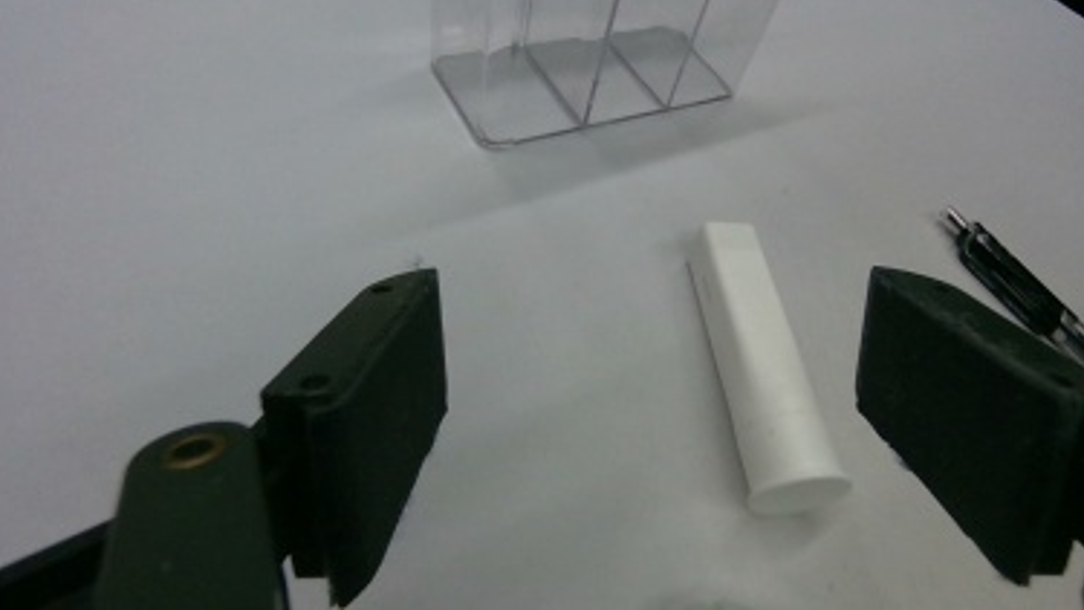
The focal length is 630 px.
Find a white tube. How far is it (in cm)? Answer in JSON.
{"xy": [764, 365], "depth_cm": 17.3}
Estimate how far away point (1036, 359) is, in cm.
7.2
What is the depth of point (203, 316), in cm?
16.9
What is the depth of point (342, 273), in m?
0.187
